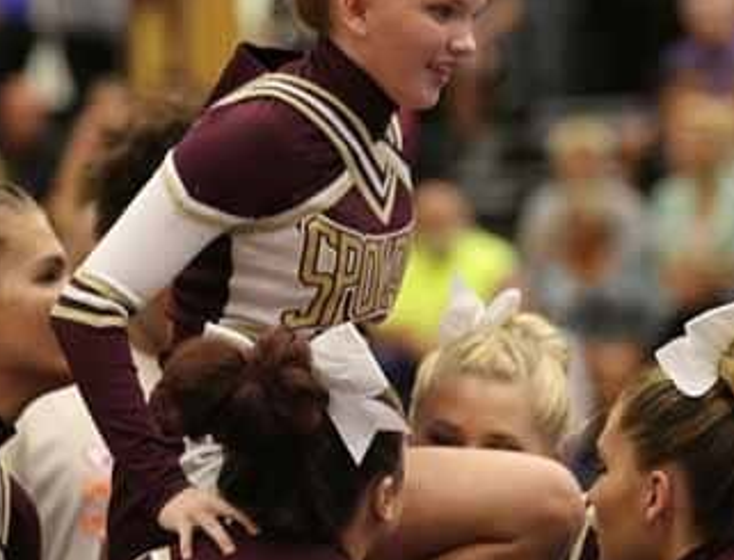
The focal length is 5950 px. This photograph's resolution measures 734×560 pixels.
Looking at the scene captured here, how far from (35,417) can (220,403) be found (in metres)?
2.19

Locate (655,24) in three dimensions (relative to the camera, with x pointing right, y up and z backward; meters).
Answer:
(1.14, 1.01, -23.55)

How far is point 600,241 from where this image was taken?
17.5 metres

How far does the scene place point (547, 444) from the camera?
8.26m

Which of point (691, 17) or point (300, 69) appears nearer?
point (300, 69)

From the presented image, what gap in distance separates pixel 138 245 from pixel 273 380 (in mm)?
663

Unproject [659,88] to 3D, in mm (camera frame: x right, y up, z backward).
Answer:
(1131, 742, -22966)

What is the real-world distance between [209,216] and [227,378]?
0.66 m

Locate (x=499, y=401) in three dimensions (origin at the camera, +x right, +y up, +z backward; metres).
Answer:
(0.18, -0.17, -8.17)

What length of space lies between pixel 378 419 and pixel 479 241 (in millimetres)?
10886

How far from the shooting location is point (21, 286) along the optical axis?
7.77 meters

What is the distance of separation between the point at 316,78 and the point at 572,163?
33.8 ft

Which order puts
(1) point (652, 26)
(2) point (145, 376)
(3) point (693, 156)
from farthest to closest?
(1) point (652, 26)
(3) point (693, 156)
(2) point (145, 376)

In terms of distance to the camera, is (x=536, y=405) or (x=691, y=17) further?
(x=691, y=17)

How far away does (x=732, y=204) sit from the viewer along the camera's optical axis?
17797mm

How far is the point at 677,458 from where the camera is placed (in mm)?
7265

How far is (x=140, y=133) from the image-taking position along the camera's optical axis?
8589 millimetres

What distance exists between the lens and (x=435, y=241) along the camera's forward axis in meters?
17.4

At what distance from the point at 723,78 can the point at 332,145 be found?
42.6ft

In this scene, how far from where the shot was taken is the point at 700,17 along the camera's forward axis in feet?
67.2

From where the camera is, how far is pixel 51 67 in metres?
25.5

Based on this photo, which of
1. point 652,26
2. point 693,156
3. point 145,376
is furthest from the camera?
point 652,26

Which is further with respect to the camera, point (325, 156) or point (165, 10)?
point (165, 10)
